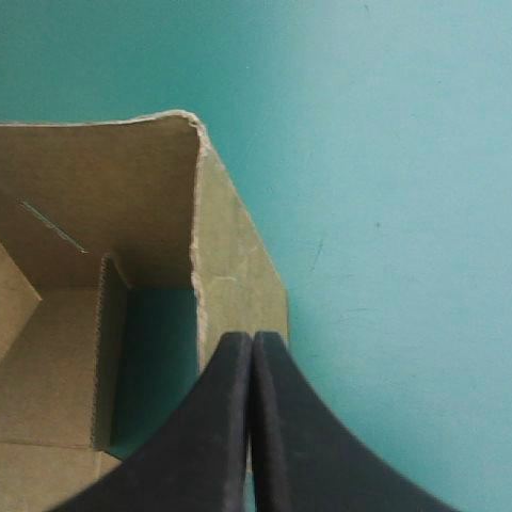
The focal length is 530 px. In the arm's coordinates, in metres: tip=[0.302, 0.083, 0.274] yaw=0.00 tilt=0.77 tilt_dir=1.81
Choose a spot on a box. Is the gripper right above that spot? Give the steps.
Box: at (36, 223)
Where the gripper would land: (322, 414)
Error right in the picture: about -0.136 m
Error up in the picture: about 0.089 m
Picture right, in the arm's axes = (cos(yaw), sin(yaw)) = (cos(0.00), sin(0.00)) = (1.000, 0.000)
Picture up, in the arm's axes = (-sin(yaw), cos(yaw)) = (0.000, 1.000)
Move = error right * picture right + error up * picture up = -0.136 * (1.000, 0.000) + 0.089 * (0.000, 1.000) = (-0.136, 0.089) m
Goal = tip + move = (0.302, 0.083) + (-0.136, 0.089) = (0.166, 0.172) m
Length of the move = sqrt((-0.136)^2 + 0.089^2) = 0.163 m
Lined up (within 0.02 m)? 0.163 >= 0.02, so no
